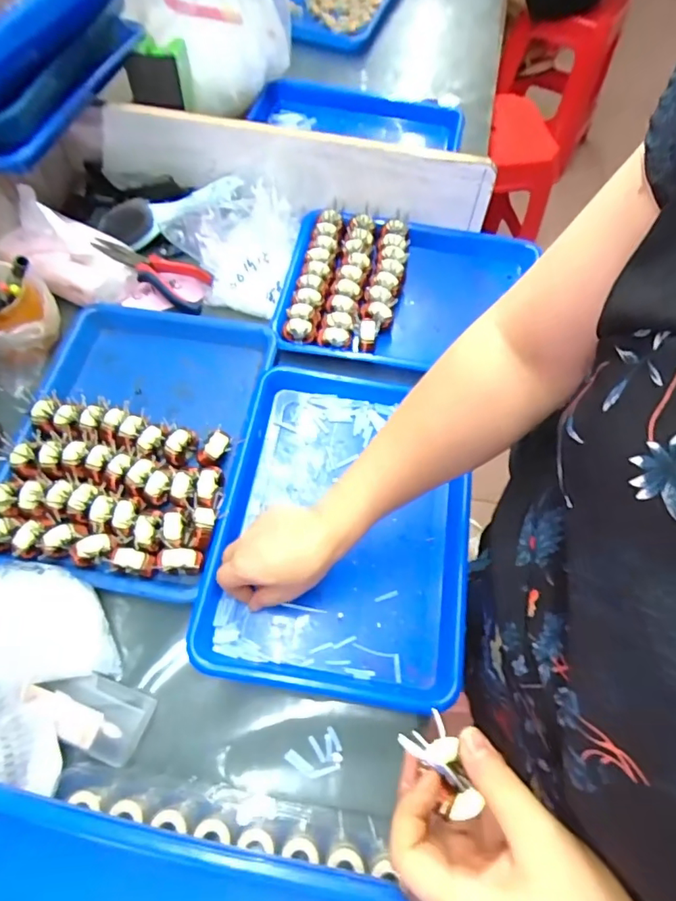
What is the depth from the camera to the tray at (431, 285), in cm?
66.6
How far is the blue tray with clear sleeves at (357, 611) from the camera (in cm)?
52.0
